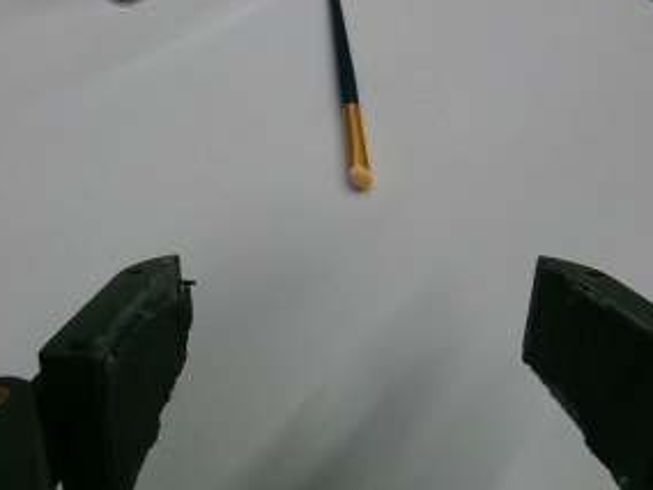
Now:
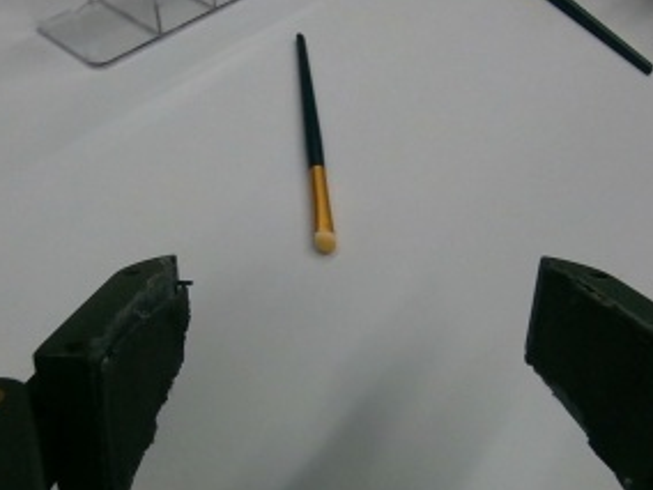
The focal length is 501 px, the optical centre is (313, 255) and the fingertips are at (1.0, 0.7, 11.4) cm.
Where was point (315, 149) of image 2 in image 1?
[348, 87]
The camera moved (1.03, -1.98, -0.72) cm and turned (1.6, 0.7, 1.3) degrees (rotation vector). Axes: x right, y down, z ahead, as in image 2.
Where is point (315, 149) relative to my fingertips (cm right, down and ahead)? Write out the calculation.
Match in image 1: (348, 87)
Lens distortion: small
Without the rotation = (348, 87) rotated by (-1.6, -0.7, -1.3) degrees = (338, 102)
Parallax in y = 102 - 149 = -47 px
Pixels from centre = 102 - 255 = -153 px
Depth = (focal length * move down - pixels from centre * move ahead) / parallax = (501 * (-1.98) - (-153) * (-0.72)) / (-47) = (-991.98 - 110.16) / (-47) = -1102.14 / (-47) = 23.4 cm
Right of the camera = (x - centre x) * depth / focal length = (315 - 313) * 23.4 / 501 = 0.1 cm
Down from the camera = (y - centre y) * depth / focal length = (149 - 255) * 23.4 / 501 = -5.0 cm
Offset = (right, down, depth) - fingertips = (0.1, -5.0, 23.4) - (1.0, 0.7, 11.4) = (-0.9, -5.7, 12.0) cm
Between the fingers? no
